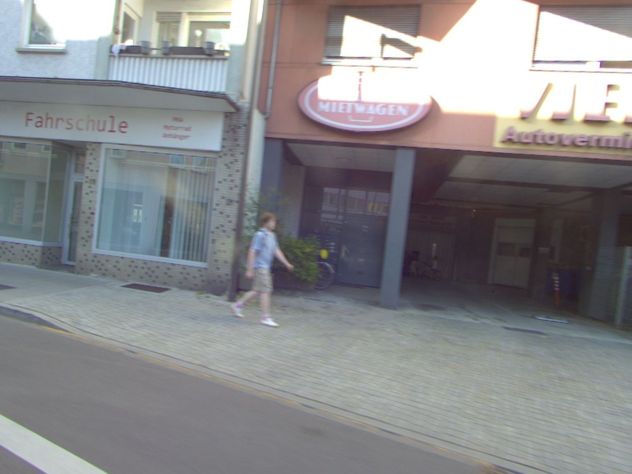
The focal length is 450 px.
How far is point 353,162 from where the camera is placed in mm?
13248

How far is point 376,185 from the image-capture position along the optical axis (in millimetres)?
14381

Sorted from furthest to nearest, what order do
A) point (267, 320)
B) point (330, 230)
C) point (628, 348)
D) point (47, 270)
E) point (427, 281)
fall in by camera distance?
point (427, 281), point (330, 230), point (47, 270), point (628, 348), point (267, 320)

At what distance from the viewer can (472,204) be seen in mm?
19519

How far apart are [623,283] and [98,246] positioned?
12460 mm

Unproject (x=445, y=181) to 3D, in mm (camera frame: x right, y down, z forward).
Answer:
(4078, -1664, 14857)

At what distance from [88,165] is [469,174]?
32.6 ft

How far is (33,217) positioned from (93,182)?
5.04 metres

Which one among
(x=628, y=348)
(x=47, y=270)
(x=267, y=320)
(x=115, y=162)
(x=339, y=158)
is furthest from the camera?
(x=339, y=158)

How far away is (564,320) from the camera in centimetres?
1206

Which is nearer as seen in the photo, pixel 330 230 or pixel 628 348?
pixel 628 348

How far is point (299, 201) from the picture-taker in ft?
47.1

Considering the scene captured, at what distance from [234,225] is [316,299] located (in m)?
2.49

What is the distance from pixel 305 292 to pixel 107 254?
4.68 meters

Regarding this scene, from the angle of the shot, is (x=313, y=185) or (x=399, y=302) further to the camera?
(x=313, y=185)

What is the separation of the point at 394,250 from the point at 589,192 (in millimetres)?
7310

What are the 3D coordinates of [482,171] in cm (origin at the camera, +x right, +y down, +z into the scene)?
(441, -166, 1258)

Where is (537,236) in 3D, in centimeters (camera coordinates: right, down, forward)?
(860, 0, 1856)

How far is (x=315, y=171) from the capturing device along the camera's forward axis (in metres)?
14.7

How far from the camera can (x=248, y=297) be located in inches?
308

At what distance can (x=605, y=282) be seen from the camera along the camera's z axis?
1276cm

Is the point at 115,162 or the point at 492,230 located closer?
the point at 115,162

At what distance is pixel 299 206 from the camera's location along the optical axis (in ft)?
47.1
